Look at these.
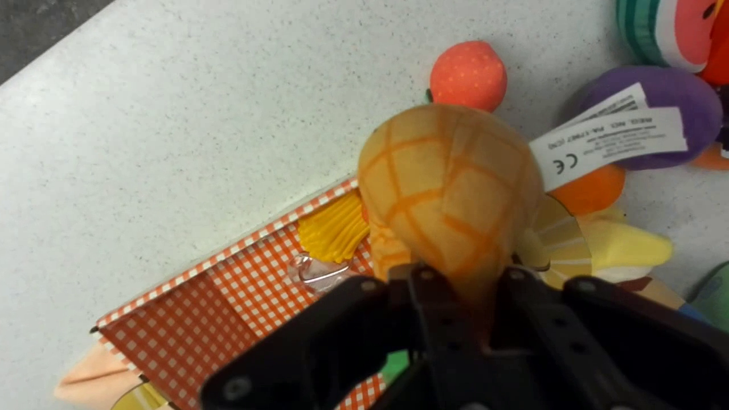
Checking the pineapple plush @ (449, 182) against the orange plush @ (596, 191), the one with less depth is the pineapple plush.
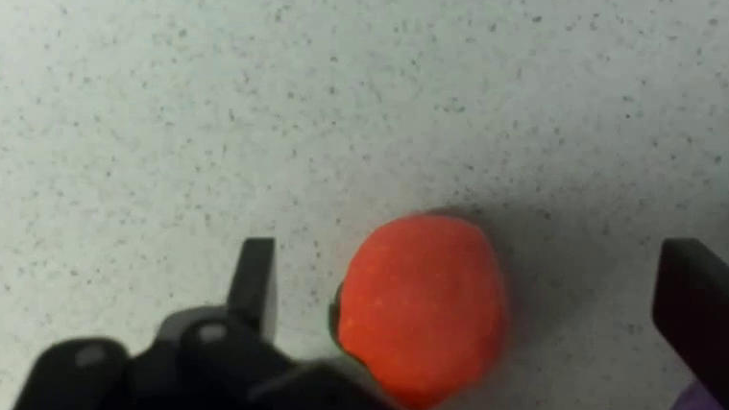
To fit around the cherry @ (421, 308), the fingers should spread 53 mm.
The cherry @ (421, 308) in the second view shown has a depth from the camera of 200 mm.
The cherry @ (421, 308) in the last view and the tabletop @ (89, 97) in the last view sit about 131 mm from each other.
